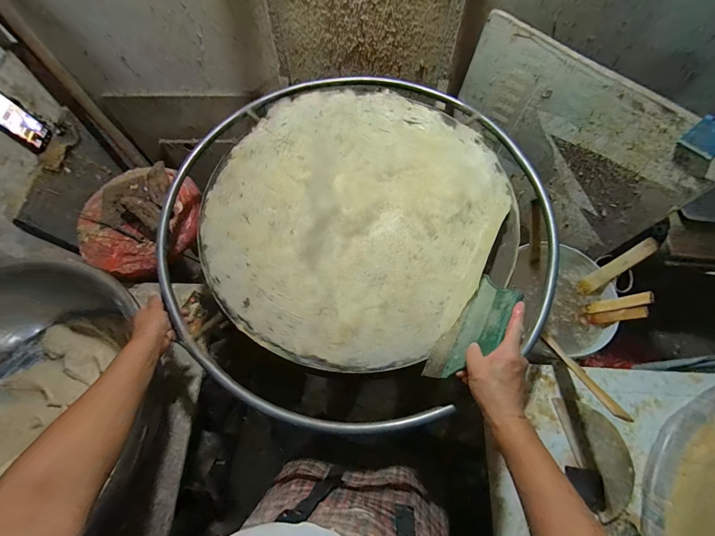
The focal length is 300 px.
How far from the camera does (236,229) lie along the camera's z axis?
1.979 feet

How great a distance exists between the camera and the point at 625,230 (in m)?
0.77

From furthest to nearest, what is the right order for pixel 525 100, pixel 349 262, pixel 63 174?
pixel 63 174 > pixel 525 100 > pixel 349 262

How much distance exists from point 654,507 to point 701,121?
2.380 feet

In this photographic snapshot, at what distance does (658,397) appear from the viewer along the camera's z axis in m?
0.67

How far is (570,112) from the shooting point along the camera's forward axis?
71.9 centimetres

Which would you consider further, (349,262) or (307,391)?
(307,391)

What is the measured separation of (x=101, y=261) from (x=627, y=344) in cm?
220.1

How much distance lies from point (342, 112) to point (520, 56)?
455mm

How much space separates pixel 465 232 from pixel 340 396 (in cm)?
89.9

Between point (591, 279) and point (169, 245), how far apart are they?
1.07 metres

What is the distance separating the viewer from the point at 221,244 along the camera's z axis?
59.2 cm

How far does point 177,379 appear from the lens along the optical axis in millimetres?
688

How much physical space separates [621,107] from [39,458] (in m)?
1.09

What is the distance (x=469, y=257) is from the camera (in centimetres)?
57.3

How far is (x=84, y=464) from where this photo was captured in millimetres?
318

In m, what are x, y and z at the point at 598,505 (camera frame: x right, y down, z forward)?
(0.452, 0.447, 0.566)

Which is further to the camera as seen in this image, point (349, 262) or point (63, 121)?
point (63, 121)

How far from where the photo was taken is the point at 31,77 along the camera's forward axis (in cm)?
83.6

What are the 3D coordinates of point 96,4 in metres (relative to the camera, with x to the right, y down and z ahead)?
(-0.675, -0.682, 0.778)

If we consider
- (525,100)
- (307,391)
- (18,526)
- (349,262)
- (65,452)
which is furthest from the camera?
(307,391)

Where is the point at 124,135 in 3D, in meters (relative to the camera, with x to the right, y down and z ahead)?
(-0.820, -0.467, 1.058)

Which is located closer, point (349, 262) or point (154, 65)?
point (349, 262)
